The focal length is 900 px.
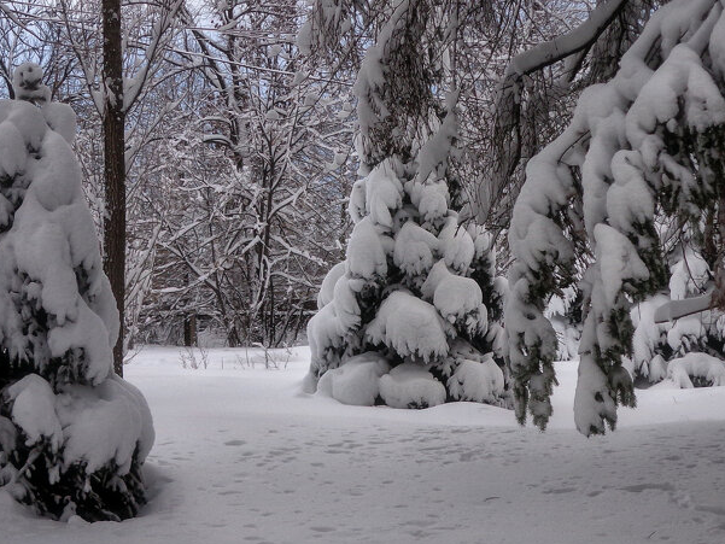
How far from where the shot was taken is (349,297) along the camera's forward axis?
390 inches

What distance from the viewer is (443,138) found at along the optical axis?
216 inches

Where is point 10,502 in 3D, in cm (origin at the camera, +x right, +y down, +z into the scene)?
(-183, 119, 487)

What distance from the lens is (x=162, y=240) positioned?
1888 centimetres

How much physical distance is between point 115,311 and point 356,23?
7.96 ft

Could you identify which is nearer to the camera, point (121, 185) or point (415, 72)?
point (415, 72)

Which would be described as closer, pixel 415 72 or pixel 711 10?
pixel 711 10

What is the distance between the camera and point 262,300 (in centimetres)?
1877

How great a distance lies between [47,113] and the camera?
18.7 ft

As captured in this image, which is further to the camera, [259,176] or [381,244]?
[259,176]

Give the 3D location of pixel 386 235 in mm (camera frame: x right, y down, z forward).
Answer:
(273, -406, 10002)

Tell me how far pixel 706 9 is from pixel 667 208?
3.26 feet

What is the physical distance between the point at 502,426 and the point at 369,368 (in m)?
1.82

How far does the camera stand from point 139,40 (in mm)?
10369

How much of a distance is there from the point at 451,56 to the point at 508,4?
20.3 inches

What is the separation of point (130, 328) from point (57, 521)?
1140cm

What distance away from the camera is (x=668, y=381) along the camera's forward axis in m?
11.3

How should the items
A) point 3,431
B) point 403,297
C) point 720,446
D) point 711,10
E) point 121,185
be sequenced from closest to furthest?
point 711,10
point 3,431
point 720,446
point 121,185
point 403,297

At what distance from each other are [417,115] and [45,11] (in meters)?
6.11

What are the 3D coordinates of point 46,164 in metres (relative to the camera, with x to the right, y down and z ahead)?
(-1.84, -0.63, 5.34)

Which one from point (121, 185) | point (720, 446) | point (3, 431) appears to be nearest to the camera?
point (3, 431)

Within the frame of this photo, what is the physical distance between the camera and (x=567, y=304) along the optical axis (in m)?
12.3

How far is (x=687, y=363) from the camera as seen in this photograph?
1125 cm
